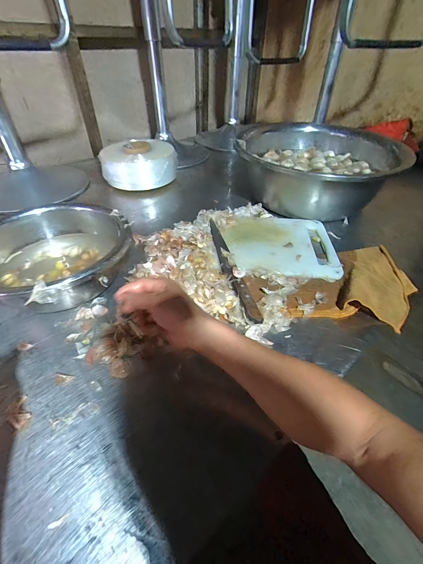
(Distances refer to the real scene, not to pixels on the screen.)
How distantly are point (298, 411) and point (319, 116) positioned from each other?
3.727 feet

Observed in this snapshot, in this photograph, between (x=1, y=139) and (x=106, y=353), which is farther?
(x=1, y=139)

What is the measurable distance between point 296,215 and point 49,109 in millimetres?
1029

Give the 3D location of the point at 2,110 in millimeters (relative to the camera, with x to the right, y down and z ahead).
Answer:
(-598, -491, 747)

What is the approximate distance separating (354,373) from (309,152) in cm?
106.2

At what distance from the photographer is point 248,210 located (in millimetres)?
754

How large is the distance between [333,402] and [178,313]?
0.209 meters

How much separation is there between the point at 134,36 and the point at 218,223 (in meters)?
0.973

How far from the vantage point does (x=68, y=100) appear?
1.028m

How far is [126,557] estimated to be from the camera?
25.8cm

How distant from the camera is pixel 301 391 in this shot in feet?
1.010

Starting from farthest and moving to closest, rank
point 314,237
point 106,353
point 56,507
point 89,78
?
point 89,78 → point 314,237 → point 106,353 → point 56,507

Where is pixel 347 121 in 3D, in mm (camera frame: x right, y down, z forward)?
(639, -751, 1222)

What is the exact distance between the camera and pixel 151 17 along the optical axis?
0.841 meters

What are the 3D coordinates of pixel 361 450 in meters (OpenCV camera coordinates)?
(0.165, 0.186, 0.287)

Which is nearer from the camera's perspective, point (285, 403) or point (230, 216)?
point (285, 403)

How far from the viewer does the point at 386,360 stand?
1371 mm

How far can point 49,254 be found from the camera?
21.95 inches

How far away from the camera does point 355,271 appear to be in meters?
0.548

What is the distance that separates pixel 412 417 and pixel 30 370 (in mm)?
1535

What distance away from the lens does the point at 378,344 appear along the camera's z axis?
1.406 m

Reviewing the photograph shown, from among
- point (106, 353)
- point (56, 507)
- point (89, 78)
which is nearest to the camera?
point (56, 507)

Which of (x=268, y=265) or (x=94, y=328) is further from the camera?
(x=268, y=265)
